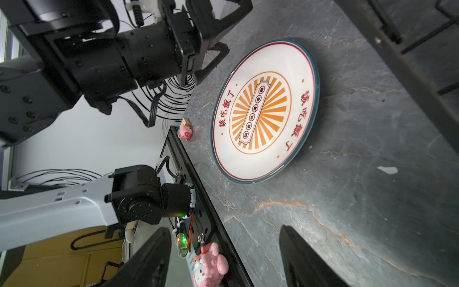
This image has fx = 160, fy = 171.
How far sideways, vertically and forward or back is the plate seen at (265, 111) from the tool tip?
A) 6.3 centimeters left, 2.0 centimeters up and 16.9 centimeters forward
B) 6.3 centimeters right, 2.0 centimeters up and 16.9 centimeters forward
B
